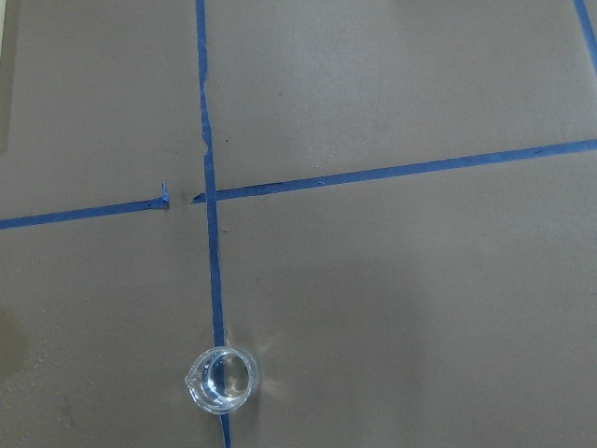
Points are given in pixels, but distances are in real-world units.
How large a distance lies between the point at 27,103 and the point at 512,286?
0.535 meters

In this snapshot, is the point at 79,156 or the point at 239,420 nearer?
the point at 239,420

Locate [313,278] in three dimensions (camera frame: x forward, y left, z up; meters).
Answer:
(0.406, -0.013, -0.053)

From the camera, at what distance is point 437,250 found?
404mm

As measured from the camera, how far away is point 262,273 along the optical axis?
0.411m

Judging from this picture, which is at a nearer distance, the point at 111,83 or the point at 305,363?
the point at 305,363

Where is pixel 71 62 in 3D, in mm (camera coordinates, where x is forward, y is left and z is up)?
(483, 256, 180)

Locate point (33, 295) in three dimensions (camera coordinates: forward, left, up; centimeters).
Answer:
(42.3, 26.2, -7.2)

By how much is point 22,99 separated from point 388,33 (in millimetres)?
407

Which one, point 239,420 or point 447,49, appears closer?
point 239,420

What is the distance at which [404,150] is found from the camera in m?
0.428

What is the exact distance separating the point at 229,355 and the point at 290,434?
0.284ft

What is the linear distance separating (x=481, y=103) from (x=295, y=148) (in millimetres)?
193

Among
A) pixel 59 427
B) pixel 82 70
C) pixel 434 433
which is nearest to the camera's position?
pixel 434 433

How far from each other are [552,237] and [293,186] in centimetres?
24.7

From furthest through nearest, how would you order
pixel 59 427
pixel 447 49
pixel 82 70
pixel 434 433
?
1. pixel 82 70
2. pixel 447 49
3. pixel 59 427
4. pixel 434 433

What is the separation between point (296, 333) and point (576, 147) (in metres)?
0.322

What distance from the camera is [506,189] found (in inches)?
16.22

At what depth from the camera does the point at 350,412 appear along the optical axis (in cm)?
37.8

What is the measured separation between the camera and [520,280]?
1.286ft

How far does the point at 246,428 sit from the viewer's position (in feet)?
1.249

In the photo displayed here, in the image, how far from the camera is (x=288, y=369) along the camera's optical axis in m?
0.390

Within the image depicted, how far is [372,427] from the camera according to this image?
374 millimetres
